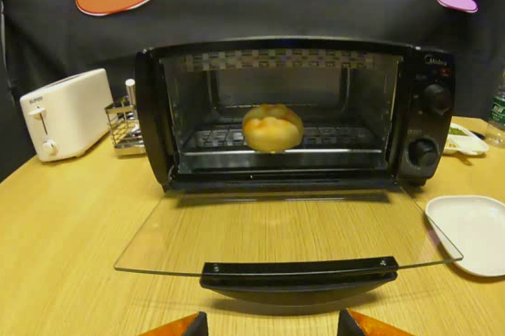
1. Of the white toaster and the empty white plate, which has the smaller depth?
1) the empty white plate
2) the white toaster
1)
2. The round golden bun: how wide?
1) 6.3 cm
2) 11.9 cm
1)
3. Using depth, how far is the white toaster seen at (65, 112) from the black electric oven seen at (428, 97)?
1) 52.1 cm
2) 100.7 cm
1)
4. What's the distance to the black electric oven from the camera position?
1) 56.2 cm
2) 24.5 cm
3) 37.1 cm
2)
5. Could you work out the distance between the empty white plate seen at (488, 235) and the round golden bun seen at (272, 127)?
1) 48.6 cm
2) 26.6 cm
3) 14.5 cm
2)
